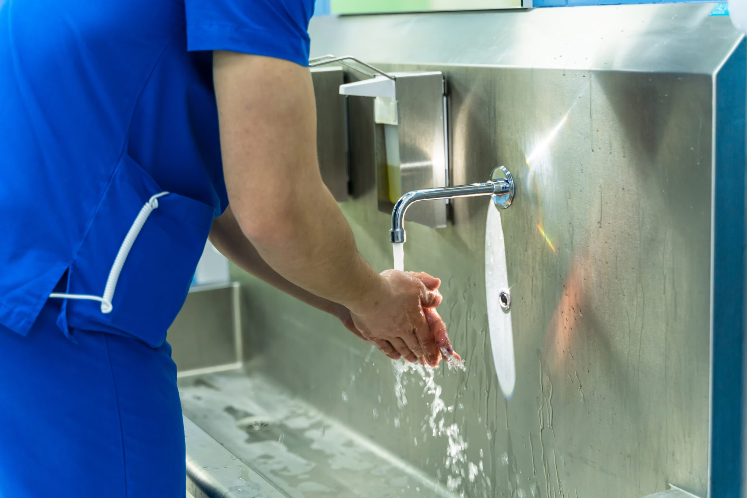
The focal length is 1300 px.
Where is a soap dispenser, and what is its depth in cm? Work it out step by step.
Position in the image: (407, 133)
Edge pixels: (387, 73), (437, 227)
Apparent size = sqrt((437 - 387)**2 + (227 - 73)**2) = 162 px
True size ~ 26.1 cm
Depth = focal length * true size / apparent size = 1300 * 26.1 / 162 = 209.4 cm
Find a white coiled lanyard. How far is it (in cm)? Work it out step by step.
Position in the image: (119, 258)
Edge pixels: (91, 299), (163, 192)
Apparent size = sqrt((163 - 91)**2 + (299 - 192)**2) = 129 px
True size ~ 15.6 cm
Depth = focal length * true size / apparent size = 1300 * 15.6 / 129 = 157.2 cm
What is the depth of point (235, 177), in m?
1.505
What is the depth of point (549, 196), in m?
1.857
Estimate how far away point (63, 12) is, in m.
1.539
